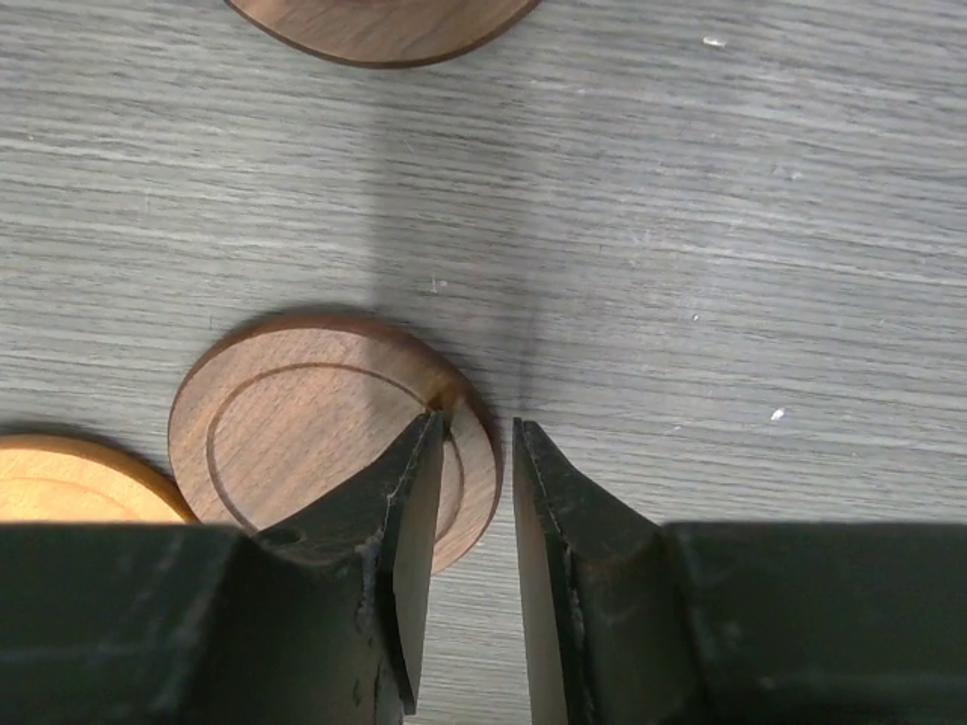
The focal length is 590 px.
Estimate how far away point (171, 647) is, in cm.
3.1
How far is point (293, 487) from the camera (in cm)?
16.5
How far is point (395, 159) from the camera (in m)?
0.127
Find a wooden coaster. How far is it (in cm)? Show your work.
Position in the image: (293, 404)
Opposite edges: (176, 396), (499, 467)
Span in pixels = √((499 − 176)² + (467 − 396)²) = 331 px
Physical span ≈ 8.5 cm
Distance = focal length × physical span ÷ span in pixels = 590 × 8.5 ÷ 331 = 15.2 cm
